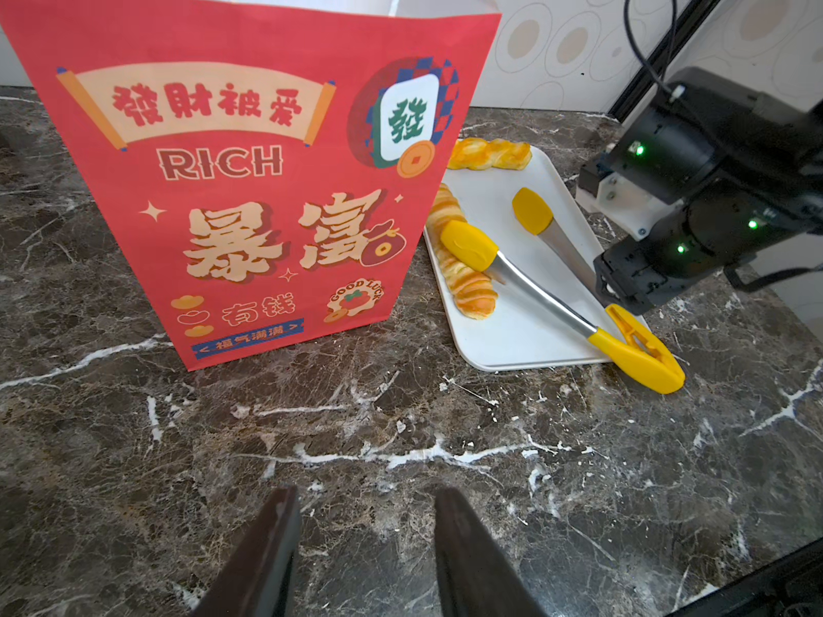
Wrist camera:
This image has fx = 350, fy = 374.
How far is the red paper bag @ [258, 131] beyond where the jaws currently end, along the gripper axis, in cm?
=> Approximately 12.4 centimeters.
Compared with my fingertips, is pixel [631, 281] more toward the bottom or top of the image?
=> Pixel [631, 281] is closer to the top edge than the fingertips.
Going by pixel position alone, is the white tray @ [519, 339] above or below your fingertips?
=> In the photo, the white tray @ [519, 339] is above the fingertips.
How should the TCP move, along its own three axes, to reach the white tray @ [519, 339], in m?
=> In the end effector's own frame, reaching the white tray @ [519, 339] takes a move of 0.181 meters to the right, 0.127 meters down and 0.285 meters forward.
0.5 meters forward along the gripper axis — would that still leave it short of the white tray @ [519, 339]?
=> No.
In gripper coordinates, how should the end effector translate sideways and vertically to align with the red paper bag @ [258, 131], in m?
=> The alignment correction needed for the red paper bag @ [258, 131] in the end effector's frame is 0.052 meters to the left and 0.084 meters up.
